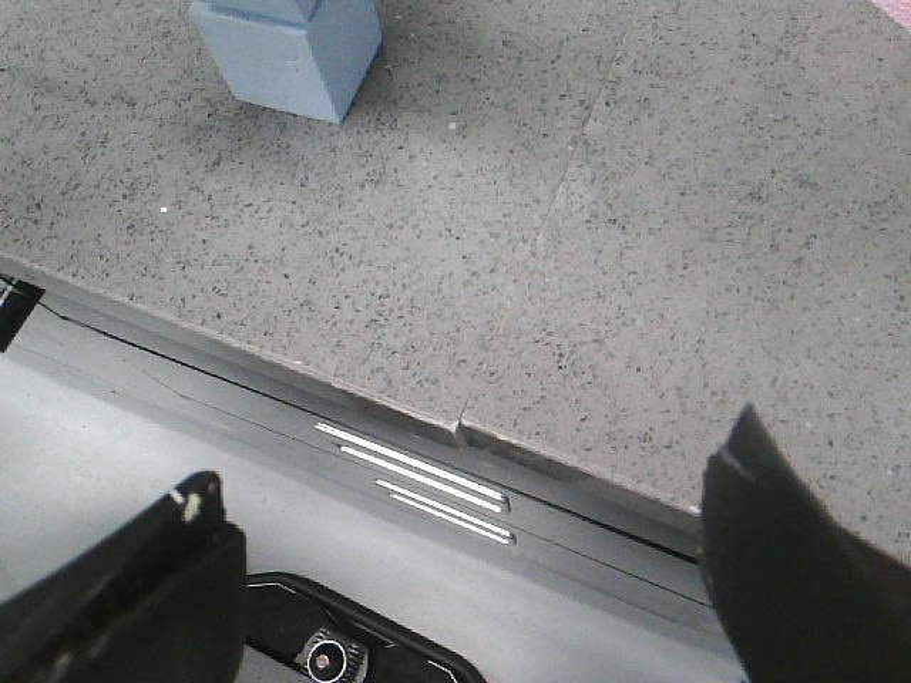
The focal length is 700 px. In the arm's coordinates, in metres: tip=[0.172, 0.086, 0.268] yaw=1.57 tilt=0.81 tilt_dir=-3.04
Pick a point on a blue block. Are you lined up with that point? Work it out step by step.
Blue block: pixel (305, 67)
Where the gripper would land if it went straight down: (517, 598)
Offset right in the picture ≈ -0.081 m
Offset up in the picture ≈ 0.225 m
Picture right, in the arm's axes = (cos(yaw), sin(yaw)) = (cos(1.57), sin(1.57)) = (0.001, 1.000)
Picture up, in the arm's axes = (-sin(yaw), cos(yaw)) = (-1.000, 0.001)
Move = offset right × picture right + offset up × picture up = -0.081 × (0.001, 1.000) + 0.225 × (-1.000, 0.001) = (-0.225, -0.081) m
Target = tip + move = (0.172, 0.086) + (-0.225, -0.081) = (-0.053, 0.005) m
Length of the move = √((-0.225)² + (-0.081)²) = 0.239 m
Lined up (within 0.02 m)? 0.239 ≥ 0.02, so no
